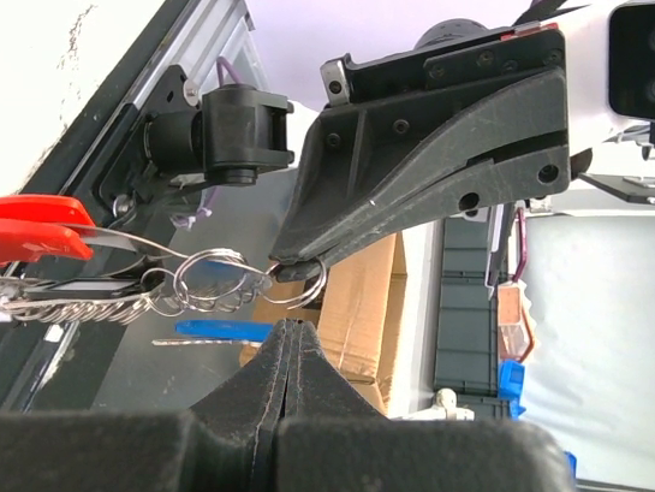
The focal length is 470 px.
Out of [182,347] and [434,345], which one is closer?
[182,347]

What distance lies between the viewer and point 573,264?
2759 mm

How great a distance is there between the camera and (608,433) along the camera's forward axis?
230.9cm

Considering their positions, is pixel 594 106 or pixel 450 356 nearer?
pixel 594 106

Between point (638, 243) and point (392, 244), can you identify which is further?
point (638, 243)

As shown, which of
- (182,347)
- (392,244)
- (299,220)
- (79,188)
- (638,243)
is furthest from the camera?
(638,243)

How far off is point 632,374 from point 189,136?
2.718 m

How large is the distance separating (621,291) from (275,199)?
254.2cm

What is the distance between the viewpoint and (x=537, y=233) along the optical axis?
9.504ft

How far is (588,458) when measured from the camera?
7.443ft

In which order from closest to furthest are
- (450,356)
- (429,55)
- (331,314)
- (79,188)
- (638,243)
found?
(429,55)
(79,188)
(331,314)
(450,356)
(638,243)

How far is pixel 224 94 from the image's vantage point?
413 mm

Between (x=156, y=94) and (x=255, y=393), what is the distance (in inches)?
18.82

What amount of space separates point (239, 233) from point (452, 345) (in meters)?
1.888

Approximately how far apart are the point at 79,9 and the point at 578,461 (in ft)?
8.758

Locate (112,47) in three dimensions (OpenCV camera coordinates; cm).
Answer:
(-20.2, -18.5, 44.0)

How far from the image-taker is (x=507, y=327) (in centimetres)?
234.9

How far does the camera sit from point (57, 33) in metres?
0.380

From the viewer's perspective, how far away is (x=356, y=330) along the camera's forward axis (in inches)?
24.04

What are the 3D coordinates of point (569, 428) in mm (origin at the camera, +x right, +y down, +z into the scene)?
(1216, 921, 2343)

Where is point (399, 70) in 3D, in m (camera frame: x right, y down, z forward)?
(0.030, -0.074, 0.204)

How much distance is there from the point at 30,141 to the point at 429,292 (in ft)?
7.624

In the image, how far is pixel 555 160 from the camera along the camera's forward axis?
18.4cm
